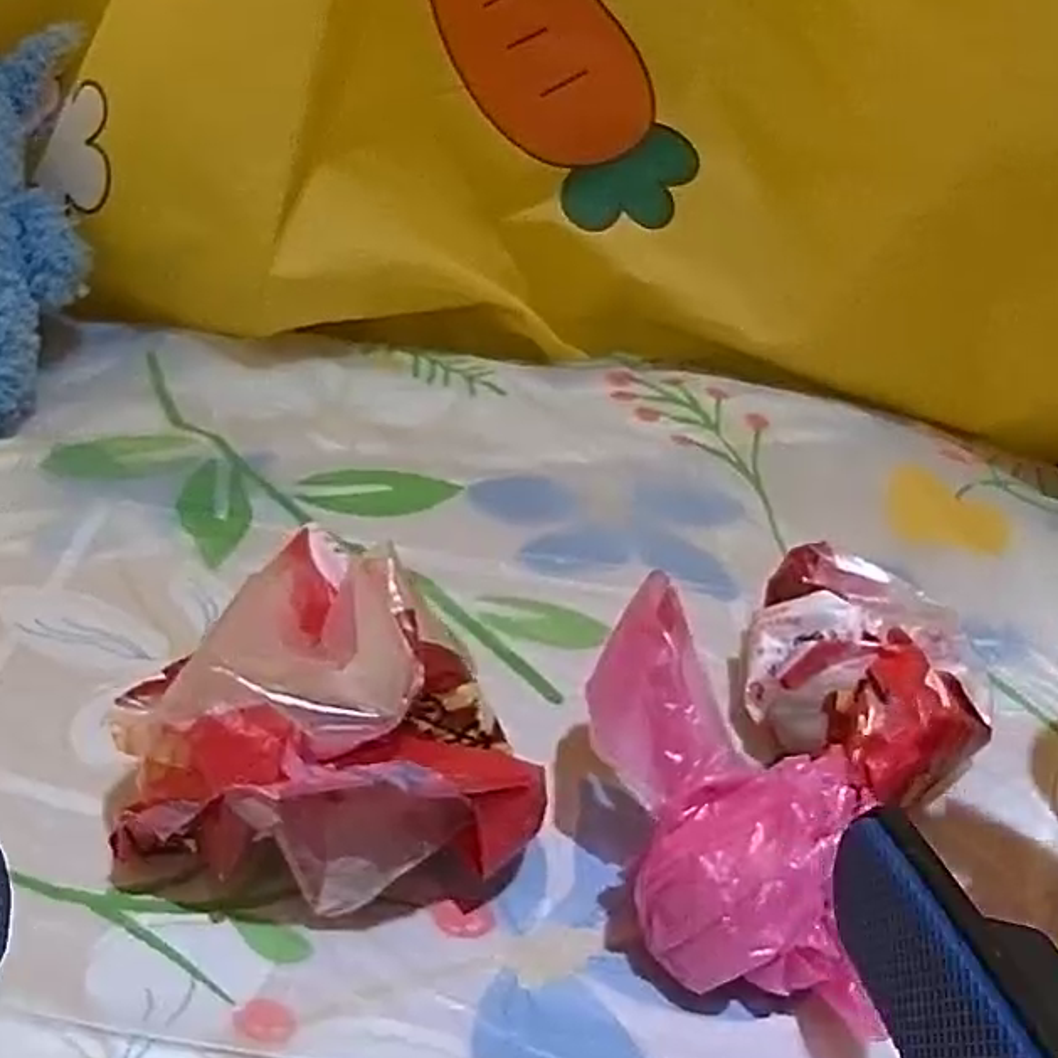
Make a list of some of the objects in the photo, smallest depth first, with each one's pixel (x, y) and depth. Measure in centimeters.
1. crumpled red plastic wrapper: [318, 724]; 17.6 cm
2. crumpled red plastic wrapper: [840, 650]; 26.1 cm

